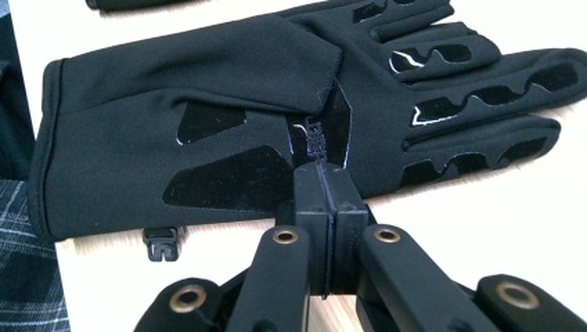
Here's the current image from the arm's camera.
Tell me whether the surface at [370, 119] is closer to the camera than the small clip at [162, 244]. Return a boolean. False
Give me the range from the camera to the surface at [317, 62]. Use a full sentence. The surface at [317, 62] lies at roughly 151 mm from the camera.
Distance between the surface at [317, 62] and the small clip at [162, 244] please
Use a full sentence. A straight line from the surface at [317, 62] to the small clip at [162, 244] would be 109 mm long.
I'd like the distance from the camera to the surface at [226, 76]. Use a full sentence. The estimated depth of the surface at [226, 76] from the camera is 138 mm.
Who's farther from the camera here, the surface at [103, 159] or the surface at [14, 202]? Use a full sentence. From the camera's viewpoint, the farther of the surface at [103, 159] and the surface at [14, 202] is the surface at [14, 202].
